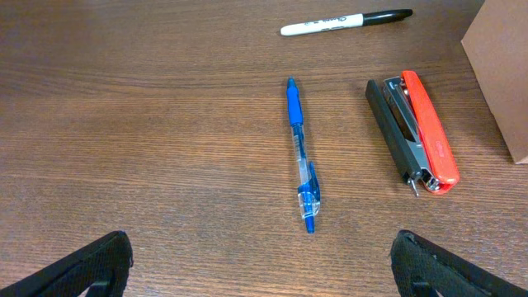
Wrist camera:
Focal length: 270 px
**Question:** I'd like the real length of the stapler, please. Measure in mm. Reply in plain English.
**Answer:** Best guess, 101 millimeters.

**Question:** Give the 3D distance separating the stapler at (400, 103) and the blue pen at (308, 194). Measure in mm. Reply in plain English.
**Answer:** They're about 103 millimeters apart.

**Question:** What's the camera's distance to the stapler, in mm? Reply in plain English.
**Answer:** Roughly 209 millimeters.

